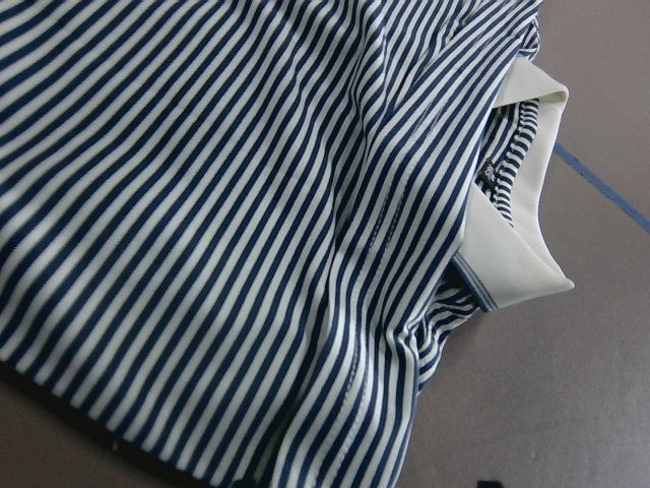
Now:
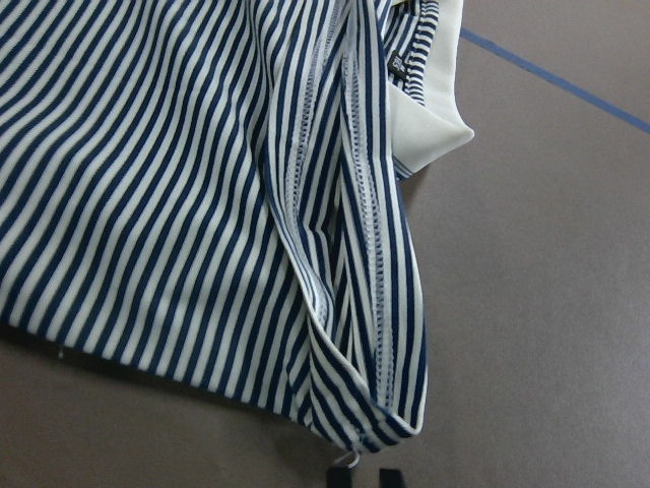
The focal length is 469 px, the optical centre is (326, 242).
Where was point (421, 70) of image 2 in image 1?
[510, 183]
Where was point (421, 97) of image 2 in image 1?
[509, 215]
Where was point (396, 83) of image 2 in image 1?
[485, 192]
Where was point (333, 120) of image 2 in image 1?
[430, 234]
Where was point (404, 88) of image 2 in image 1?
[492, 201]
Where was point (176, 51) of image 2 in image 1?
[286, 123]
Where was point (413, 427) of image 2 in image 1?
out of view
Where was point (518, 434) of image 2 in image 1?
out of view
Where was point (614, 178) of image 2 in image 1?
out of view
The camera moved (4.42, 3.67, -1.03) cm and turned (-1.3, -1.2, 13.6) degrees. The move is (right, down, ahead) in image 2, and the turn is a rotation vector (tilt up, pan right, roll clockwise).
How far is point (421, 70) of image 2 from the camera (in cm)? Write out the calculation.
Match in image 1: (510, 183)
Lens distortion: small
Corrected for the turn = (510, 183) rotated by (1.3, 1.2, -13.6) degrees = (502, 128)
Parallax in x = 502 − 421 = 81 px
Pixels from centre = 502 − 326 = 176 px
Depth = (focal length × move right − pixels from centre × move ahead) / parallax = (469 × 4.42 − 176 × (-1.03)) / 81 = (2072.98 − (-181.28)) / 81 = 2254.26 / 81 = 27.8 cm
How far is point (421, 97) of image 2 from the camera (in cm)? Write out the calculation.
Match in image 1: (509, 215)
Lens distortion: small
Corrected for the turn = (509, 215) rotated by (1.3, 1.2, -13.6) degrees = (508, 160)
Parallax in x = 508 − 421 = 87 px
Pixels from centre = 508 − 326 = 182 px
Depth = (focal length × move right − pixels from centre × move ahead) / parallax = (469 × 4.42 − 182 × (-1.03)) / 87 = (2072.98 − (-187.46)) / 87 = 2260.44 / 87 = 26.0 cm
